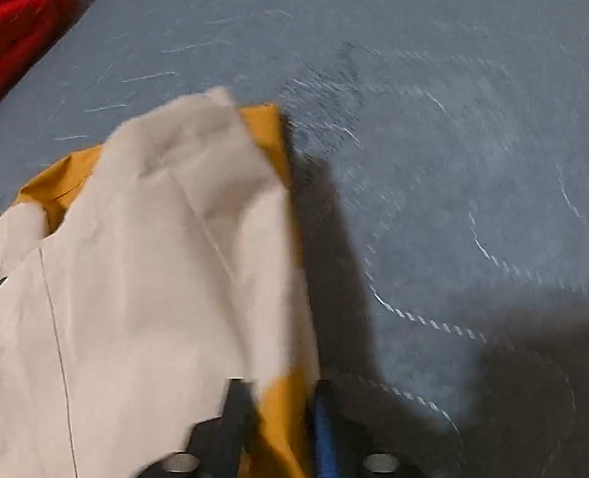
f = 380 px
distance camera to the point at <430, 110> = 8.7 inches
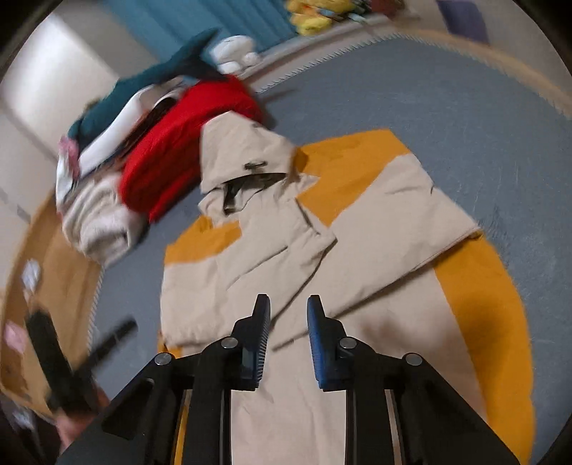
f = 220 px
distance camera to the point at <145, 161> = 20.6 inches
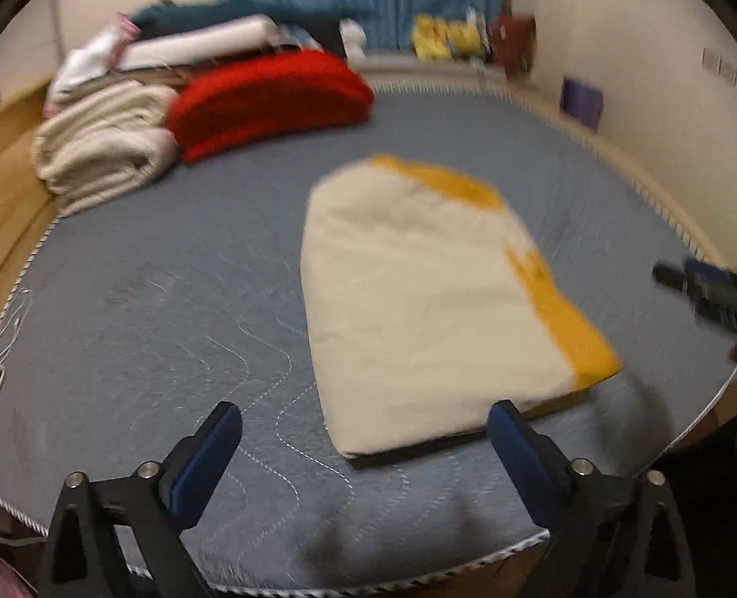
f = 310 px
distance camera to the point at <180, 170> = 29.4 inches
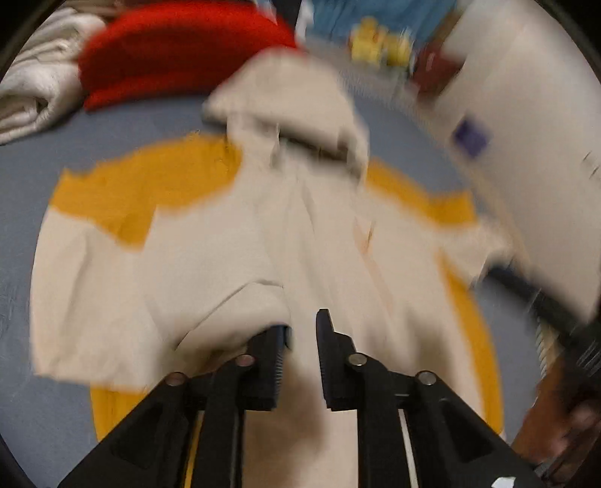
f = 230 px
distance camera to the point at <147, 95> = 14.0 inches
